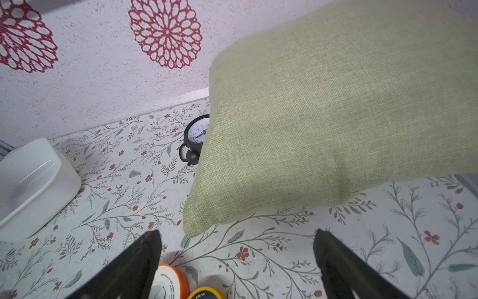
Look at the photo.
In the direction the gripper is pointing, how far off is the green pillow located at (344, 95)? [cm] 12.0
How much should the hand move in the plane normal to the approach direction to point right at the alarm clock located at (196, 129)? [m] left by 0.091, then down by 0.044
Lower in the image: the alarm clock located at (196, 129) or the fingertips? the fingertips
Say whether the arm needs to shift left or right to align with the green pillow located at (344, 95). right
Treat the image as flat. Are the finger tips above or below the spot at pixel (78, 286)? above
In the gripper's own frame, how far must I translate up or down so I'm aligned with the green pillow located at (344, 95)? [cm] up by 5.4
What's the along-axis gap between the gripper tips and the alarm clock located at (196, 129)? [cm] 28.0
